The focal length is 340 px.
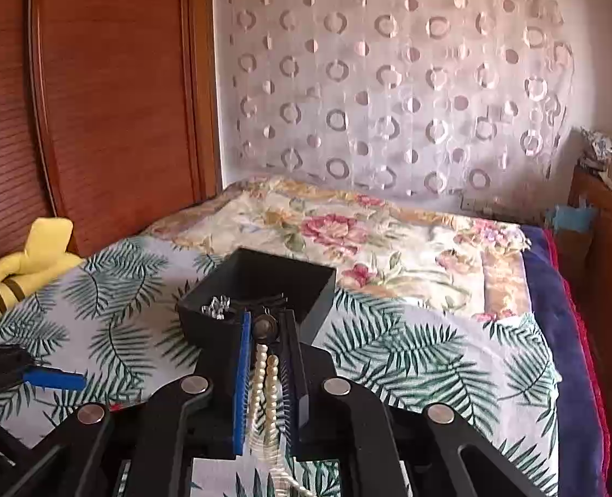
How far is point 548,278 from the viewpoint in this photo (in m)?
0.92

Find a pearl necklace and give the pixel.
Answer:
[265,393]

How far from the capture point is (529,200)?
1734mm

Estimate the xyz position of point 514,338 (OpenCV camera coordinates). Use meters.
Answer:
(0.255, 0.109, 0.339)

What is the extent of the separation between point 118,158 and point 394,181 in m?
1.63

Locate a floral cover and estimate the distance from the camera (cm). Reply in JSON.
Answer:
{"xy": [376, 230], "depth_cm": 124.0}

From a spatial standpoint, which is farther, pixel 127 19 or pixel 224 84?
pixel 224 84

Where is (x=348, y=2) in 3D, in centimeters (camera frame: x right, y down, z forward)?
(30.9, -148.6, 163.6)

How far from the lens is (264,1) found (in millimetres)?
1784

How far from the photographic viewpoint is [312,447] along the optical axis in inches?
2.72

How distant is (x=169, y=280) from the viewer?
1.451 feet

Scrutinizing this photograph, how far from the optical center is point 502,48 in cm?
142.8

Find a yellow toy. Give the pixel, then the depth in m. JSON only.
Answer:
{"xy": [33, 252], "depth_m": 0.550}

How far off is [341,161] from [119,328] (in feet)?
6.46

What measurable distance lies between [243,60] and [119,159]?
4.726 feet

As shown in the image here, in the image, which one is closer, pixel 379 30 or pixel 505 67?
pixel 505 67

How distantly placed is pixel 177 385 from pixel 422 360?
30.5cm

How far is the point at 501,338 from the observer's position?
342 millimetres

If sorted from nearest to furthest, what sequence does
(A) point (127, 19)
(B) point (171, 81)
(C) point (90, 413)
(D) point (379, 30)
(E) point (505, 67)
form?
(C) point (90, 413), (A) point (127, 19), (B) point (171, 81), (E) point (505, 67), (D) point (379, 30)

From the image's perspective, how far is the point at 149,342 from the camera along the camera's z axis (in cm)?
33.4
